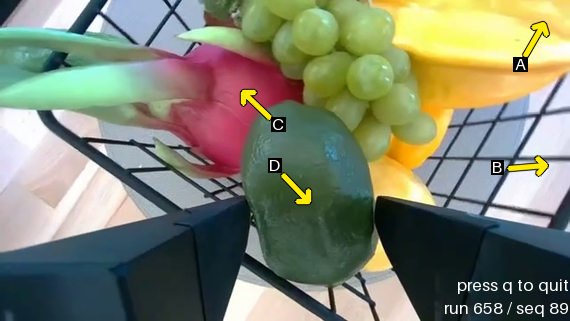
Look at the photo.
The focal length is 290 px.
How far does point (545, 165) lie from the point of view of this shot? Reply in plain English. I'd estimate 238 mm.
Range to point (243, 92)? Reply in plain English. Close to 135 mm.
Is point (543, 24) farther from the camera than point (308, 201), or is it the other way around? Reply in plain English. I think point (543, 24).
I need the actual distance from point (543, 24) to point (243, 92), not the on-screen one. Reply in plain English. About 128 mm apart.
